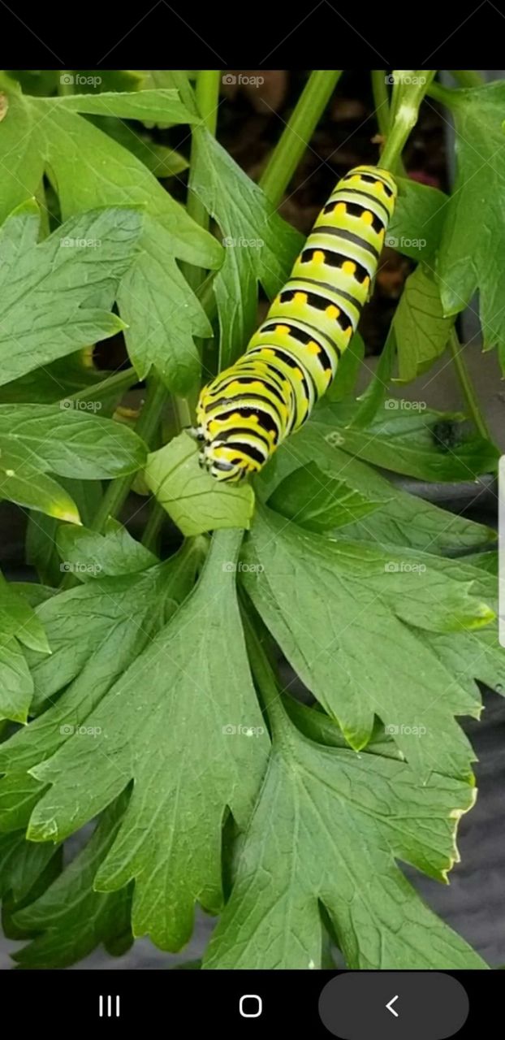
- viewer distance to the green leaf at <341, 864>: 0.17 metres
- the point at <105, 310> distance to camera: 0.16 metres
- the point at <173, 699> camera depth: 0.17 metres
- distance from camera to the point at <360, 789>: 0.18 metres
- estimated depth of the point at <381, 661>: 0.17 metres
